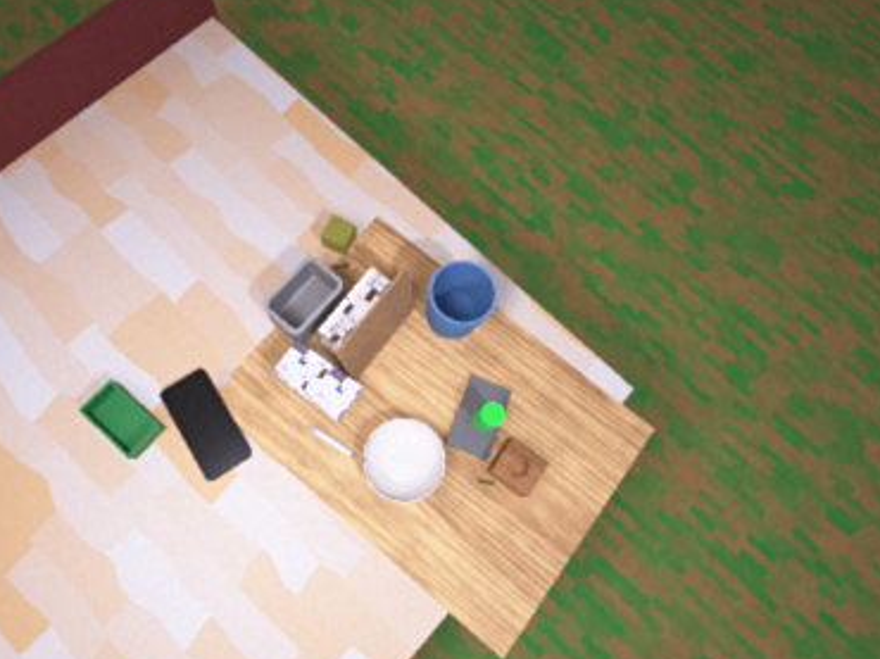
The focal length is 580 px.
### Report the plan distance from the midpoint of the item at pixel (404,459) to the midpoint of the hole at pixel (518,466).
166 mm

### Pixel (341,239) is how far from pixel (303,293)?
108 mm

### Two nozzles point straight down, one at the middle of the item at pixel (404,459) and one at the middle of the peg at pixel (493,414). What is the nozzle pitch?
140 mm

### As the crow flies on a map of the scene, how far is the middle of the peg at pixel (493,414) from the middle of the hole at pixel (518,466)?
82 mm

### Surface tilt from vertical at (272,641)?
90 deg

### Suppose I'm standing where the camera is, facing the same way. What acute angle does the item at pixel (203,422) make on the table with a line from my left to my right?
55 deg

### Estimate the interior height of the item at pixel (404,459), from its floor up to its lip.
31 mm

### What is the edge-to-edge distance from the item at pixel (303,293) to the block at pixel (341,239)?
45 mm

